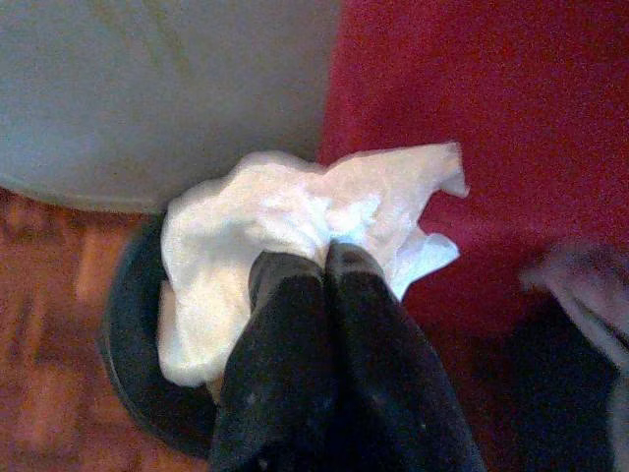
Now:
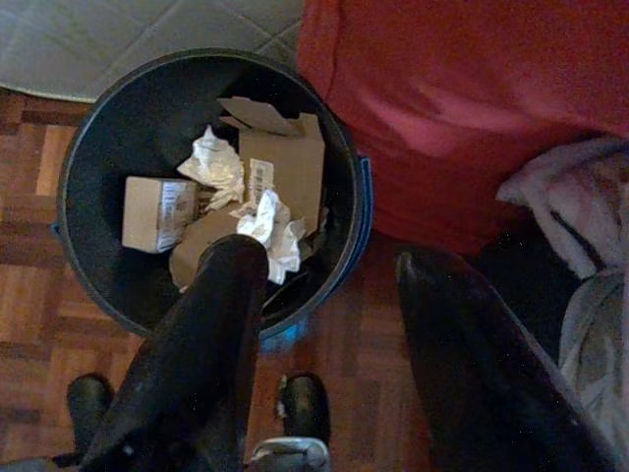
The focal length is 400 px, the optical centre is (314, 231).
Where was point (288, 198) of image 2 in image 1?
hidden
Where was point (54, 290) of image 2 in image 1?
[88, 394]
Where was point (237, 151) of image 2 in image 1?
hidden
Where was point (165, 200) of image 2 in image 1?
hidden
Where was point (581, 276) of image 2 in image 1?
[620, 368]
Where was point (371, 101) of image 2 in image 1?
hidden
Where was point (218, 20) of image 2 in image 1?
[242, 140]
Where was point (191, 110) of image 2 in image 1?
hidden
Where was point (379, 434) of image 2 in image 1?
out of view
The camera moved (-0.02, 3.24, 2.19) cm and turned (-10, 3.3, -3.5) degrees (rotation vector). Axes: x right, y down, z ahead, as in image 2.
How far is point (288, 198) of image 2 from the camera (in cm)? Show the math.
Same point in image 1: hidden, so can't triangulate
Depth ~ 48.8 cm
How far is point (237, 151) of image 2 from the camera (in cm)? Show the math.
Same point in image 1: hidden, so can't triangulate
Depth ~ 54.0 cm
